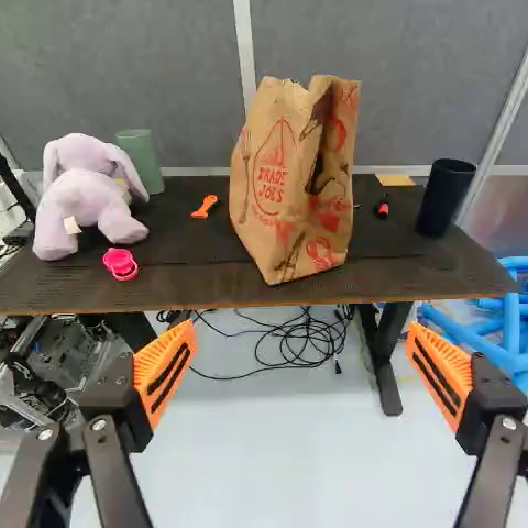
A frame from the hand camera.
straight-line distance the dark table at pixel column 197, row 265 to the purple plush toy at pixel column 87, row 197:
0.267m
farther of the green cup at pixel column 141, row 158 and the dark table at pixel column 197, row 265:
the green cup
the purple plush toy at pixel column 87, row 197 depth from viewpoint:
0.544m
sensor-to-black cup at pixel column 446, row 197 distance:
0.581m
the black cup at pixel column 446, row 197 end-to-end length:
0.180m
